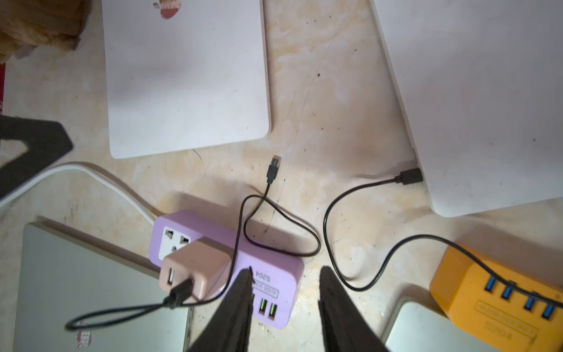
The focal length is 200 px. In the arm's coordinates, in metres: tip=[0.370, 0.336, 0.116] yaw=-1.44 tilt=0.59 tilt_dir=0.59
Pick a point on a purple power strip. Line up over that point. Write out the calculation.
Purple power strip: pixel (278, 269)
Where the gripper would land: (312, 237)
Offset right in the picture ≈ -0.025 m
Offset up in the picture ≈ -0.021 m
Picture right, in the arm's axes = (cos(yaw), sin(yaw)) = (cos(-1.44), sin(-1.44)) = (0.130, -0.991)
Picture up, in the arm's axes = (-sin(yaw), cos(yaw)) = (0.991, 0.130)
Move = offset right × picture right + offset up × picture up = -0.025 × (0.130, -0.991) + (-0.021) × (0.991, 0.130) = (-0.024, 0.022) m
New position = tip + move = (0.370, 0.336) + (-0.024, 0.022) = (0.346, 0.358) m
Length of the move = √((-0.024)² + 0.022²) = 0.033 m
Already lined up (within 0.02 m)? 0.033 ≥ 0.02, so no
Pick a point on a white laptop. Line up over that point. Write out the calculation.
White laptop: pixel (186, 74)
Where the gripper would land: (312, 237)
Offset right in the picture ≈ -0.135 m
Offset up in the picture ≈ 0.158 m
Picture right, in the arm's axes = (cos(yaw), sin(yaw)) = (cos(-1.44), sin(-1.44)) = (0.130, -0.991)
Picture up, in the arm's axes = (-sin(yaw), cos(yaw)) = (0.991, 0.130)
Move = offset right × picture right + offset up × picture up = -0.135 × (0.130, -0.991) + 0.158 × (0.991, 0.130) = (0.139, 0.154) m
New position = tip + move = (0.370, 0.336) + (0.139, 0.154) = (0.509, 0.490) m
Length of the move = √(0.139² + 0.154²) = 0.207 m
Already lined up (within 0.02 m)? 0.207 ≥ 0.02, so no
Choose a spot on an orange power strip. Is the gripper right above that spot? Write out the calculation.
Orange power strip: pixel (505, 318)
Where the gripper would land: (312, 237)
Offset right in the picture ≈ 0.129 m
Offset up in the picture ≈ -0.034 m
Picture right, in the arm's axes = (cos(yaw), sin(yaw)) = (cos(-1.44), sin(-1.44)) = (0.130, -0.991)
Picture up, in the arm's axes = (-sin(yaw), cos(yaw)) = (0.991, 0.130)
Move = offset right × picture right + offset up × picture up = 0.129 × (0.130, -0.991) + (-0.034) × (0.991, 0.130) = (-0.017, -0.132) m
New position = tip + move = (0.370, 0.336) + (-0.017, -0.132) = (0.353, 0.204) m
Length of the move = √((-0.017)² + (-0.132)²) = 0.133 m
Lined up (within 0.02 m)? 0.133 ≥ 0.02, so no
